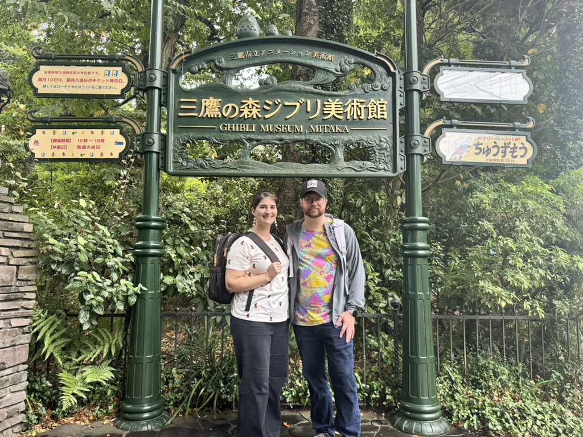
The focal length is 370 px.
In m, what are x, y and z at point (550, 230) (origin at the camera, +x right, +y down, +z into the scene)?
(3.08, 0.14, 4.37)

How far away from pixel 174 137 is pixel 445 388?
3891 mm

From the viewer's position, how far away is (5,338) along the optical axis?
124 inches

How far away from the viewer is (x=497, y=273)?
425 cm

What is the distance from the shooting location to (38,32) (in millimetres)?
9281

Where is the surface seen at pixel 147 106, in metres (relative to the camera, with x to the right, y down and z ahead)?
(-1.48, -1.15, 3.77)

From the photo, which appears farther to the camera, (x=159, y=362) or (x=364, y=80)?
(x=364, y=80)

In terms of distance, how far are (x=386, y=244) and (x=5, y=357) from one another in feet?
13.9

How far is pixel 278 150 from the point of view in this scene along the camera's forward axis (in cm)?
679

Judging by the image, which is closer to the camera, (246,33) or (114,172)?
(246,33)

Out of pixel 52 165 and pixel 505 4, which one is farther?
pixel 52 165

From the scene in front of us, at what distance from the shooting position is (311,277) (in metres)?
2.96

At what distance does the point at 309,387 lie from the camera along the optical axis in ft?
9.92

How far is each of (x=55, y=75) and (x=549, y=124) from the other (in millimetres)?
6332

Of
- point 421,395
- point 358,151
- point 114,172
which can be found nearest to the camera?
point 421,395

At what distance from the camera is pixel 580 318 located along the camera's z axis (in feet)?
14.7

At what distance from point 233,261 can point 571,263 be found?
13.0ft

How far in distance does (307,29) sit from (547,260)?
4543 mm

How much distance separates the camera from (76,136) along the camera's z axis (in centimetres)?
365

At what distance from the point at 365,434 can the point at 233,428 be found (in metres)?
1.23

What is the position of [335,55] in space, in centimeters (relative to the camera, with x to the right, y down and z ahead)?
(47, -173, 390)

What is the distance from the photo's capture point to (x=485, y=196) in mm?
4305

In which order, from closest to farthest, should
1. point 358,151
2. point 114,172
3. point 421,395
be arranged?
point 421,395, point 358,151, point 114,172
